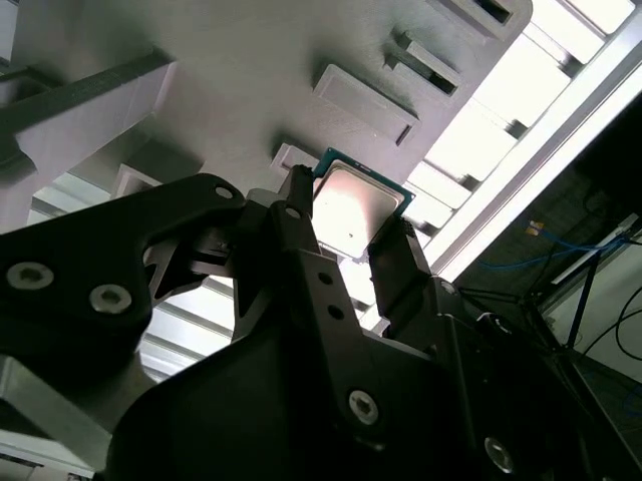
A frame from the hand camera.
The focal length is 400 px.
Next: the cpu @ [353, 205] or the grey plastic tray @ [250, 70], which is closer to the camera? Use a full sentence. Measured from the camera, the closer of the cpu @ [353, 205] and the grey plastic tray @ [250, 70] is the cpu.
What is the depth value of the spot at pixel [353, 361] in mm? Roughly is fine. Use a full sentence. The camera's distance to the spot at pixel [353, 361] comes out to 72 mm.
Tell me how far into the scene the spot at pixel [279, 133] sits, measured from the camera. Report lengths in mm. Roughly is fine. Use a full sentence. The distance between the lens and the spot at pixel [279, 133] is 224 mm.
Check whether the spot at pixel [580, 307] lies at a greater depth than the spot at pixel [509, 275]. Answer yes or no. no
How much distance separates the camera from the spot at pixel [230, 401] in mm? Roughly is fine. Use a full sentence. In this image, the depth of the spot at pixel [230, 401] is roughly 63 mm.
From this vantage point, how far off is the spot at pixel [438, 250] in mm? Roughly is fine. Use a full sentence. The camera sees the spot at pixel [438, 250] at a depth of 274 mm.
